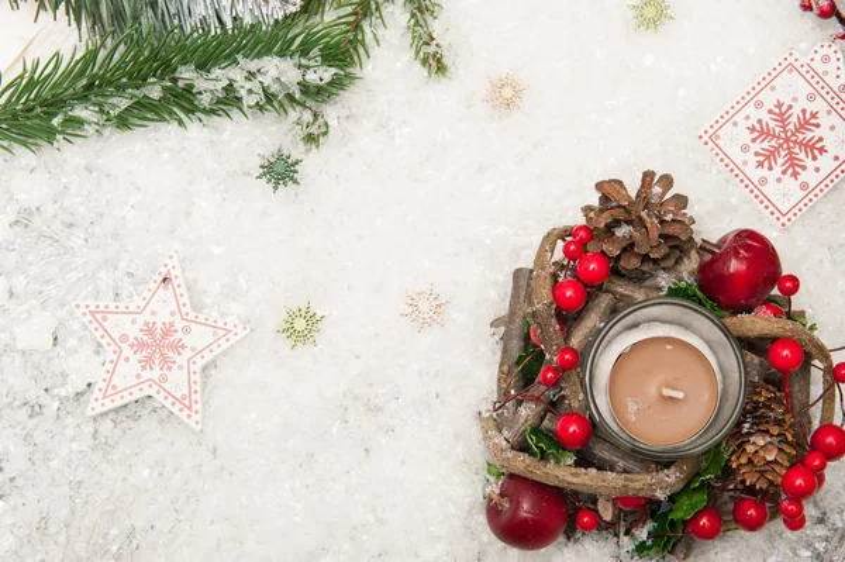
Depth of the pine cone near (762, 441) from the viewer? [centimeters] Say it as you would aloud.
thirty-nine centimetres
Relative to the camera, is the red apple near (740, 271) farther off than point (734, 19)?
no
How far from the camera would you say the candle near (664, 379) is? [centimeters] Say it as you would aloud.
forty centimetres
